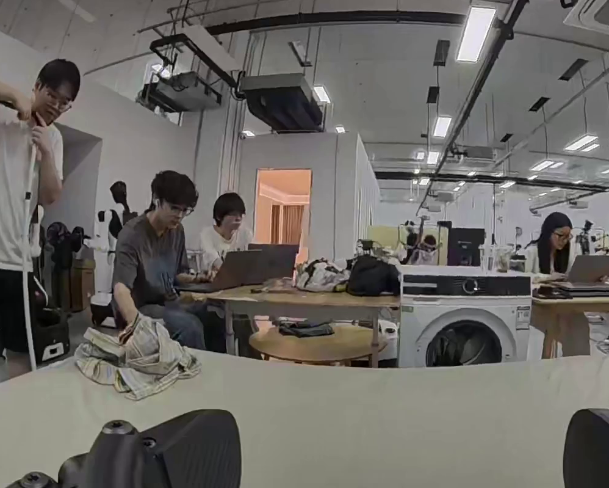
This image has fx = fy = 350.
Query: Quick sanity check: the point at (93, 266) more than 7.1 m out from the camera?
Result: nope
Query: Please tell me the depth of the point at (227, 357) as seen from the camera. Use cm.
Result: 115.5 cm
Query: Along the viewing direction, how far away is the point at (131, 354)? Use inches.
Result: 33.7 in
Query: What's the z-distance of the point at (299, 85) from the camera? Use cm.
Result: 508.2 cm
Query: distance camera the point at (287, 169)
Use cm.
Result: 657.3 cm
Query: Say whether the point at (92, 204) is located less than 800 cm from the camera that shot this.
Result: yep
